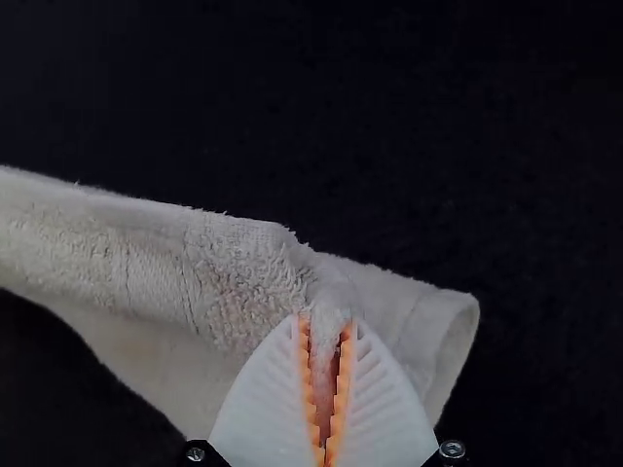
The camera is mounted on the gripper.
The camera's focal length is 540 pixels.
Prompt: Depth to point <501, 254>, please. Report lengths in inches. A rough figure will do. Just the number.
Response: 9

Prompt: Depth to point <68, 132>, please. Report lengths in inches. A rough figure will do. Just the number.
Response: 13

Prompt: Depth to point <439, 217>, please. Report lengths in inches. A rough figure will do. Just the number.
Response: 9

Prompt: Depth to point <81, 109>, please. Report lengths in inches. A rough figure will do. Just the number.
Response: 13

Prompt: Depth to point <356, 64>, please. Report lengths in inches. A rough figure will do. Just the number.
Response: 11

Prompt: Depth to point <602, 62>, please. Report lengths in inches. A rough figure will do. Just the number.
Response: 10

